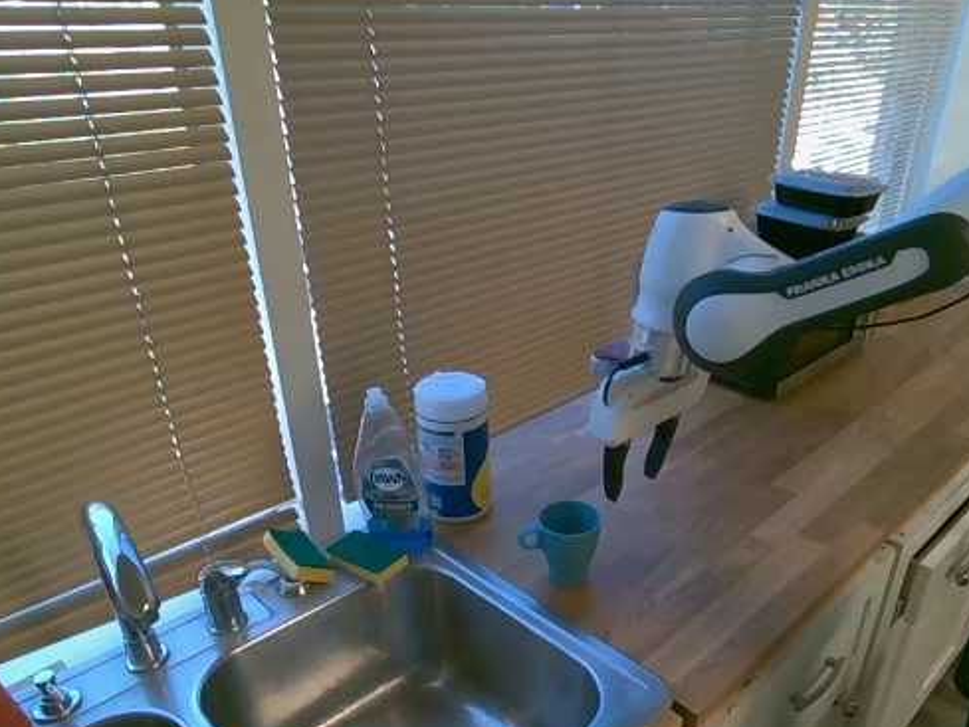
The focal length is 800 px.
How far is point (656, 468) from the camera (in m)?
1.02
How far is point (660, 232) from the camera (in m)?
0.81
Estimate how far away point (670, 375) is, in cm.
89.1
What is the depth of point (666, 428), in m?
0.99
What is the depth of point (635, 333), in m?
0.88
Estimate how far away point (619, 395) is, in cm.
85.1
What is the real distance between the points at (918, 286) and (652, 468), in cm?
42.8
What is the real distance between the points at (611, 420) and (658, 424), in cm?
15.2
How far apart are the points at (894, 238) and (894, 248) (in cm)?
0.8
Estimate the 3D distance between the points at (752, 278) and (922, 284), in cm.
13.6
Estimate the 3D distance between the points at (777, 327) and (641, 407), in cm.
21.0
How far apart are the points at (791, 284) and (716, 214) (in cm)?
14.2
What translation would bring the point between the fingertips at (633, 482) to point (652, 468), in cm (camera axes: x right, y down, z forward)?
2.9, -1.7, 2.2
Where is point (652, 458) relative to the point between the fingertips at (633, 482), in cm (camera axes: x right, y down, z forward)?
2.8, -3.0, 1.6
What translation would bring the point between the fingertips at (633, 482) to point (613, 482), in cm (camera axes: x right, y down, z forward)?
-3.1, -0.1, -4.7
